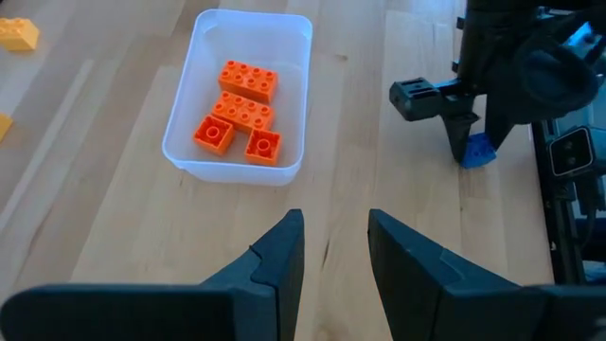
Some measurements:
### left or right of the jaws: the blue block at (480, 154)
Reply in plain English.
For alignment with the blue block at (480, 154), the direction of travel is right.

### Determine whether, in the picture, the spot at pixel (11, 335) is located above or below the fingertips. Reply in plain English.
In the picture, the spot at pixel (11, 335) is below the fingertips.

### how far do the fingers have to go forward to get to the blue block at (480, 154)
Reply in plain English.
Ignoring sideways offset, the blue block at (480, 154) is ahead of the fingertips along the gripper's axis by 0.226 m.

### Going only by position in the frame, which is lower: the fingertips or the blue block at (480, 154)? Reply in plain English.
In the frame, the fingertips appear lower than the blue block at (480, 154).

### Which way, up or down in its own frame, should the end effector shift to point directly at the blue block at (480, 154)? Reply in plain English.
For pointing at the blue block at (480, 154), the required vertical shift in the tool frame is down.

